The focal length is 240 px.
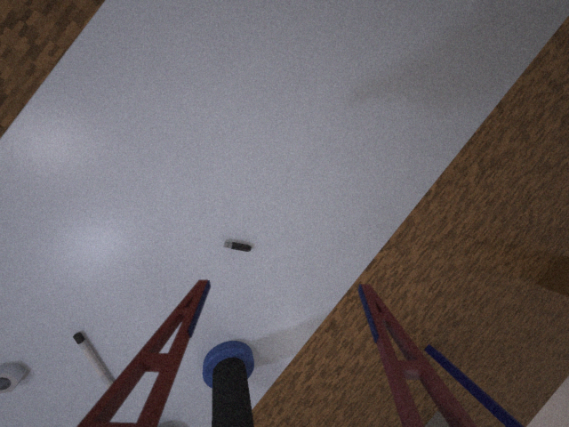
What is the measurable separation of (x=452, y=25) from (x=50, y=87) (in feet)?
1.953

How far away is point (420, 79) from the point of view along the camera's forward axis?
40.7cm

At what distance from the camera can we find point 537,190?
1.875 meters

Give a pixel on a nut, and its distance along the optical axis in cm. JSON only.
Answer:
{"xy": [12, 374], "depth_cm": 32.5}

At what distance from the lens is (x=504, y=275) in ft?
6.628

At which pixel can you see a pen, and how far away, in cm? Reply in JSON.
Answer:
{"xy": [92, 359], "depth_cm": 35.7}

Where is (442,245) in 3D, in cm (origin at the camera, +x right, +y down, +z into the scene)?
(115.1, 23.7, 172.9)

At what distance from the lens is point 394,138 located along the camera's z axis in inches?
16.53

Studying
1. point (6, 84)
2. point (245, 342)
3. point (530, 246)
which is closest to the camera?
point (245, 342)

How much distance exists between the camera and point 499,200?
1.780 m

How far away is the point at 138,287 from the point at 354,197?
0.381m

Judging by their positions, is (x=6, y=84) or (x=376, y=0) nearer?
(x=376, y=0)

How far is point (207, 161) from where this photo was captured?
1.126 ft

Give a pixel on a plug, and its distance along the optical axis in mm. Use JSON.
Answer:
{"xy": [237, 246], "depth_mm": 375}

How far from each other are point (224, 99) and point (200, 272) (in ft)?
0.866

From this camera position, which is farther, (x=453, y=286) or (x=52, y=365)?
(x=453, y=286)

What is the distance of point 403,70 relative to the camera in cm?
39.4

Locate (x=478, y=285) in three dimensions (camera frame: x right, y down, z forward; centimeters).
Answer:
(160.3, 59.1, 195.5)

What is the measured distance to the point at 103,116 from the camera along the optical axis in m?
0.297

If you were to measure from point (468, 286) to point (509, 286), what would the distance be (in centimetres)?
51.4
